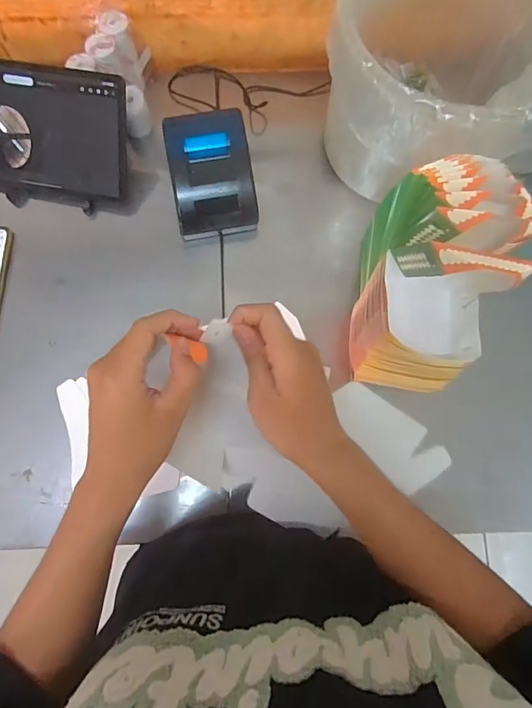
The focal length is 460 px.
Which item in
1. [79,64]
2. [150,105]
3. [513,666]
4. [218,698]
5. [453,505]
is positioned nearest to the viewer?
[218,698]

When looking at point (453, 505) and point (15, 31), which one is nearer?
point (15, 31)

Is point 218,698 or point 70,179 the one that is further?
point 70,179

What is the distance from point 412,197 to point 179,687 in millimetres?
462

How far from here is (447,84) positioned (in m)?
0.63

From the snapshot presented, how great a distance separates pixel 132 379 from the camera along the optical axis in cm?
33.0

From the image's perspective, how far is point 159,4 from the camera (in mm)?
581

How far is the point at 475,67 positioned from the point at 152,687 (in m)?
0.74

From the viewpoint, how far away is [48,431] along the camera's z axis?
24.12 inches

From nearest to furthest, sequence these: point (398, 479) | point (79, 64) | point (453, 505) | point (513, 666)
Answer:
1. point (513, 666)
2. point (398, 479)
3. point (79, 64)
4. point (453, 505)

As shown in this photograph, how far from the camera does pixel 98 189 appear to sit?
24.55 inches

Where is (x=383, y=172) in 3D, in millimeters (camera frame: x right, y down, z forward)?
(157, -248, 611)

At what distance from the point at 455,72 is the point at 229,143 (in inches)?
12.70

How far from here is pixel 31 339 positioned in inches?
24.14

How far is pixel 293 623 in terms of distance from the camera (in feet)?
1.11

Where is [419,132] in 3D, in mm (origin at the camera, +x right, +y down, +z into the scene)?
(161, -236, 476)

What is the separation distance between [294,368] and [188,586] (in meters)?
0.30

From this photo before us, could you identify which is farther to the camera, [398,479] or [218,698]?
[398,479]

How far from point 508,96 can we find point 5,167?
26.43 inches

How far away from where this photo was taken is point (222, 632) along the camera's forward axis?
1.118ft

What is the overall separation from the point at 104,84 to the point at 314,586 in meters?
0.64

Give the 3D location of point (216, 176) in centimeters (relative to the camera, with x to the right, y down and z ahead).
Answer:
(-6.8, -24.1, 59.4)

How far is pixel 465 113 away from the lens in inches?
17.13
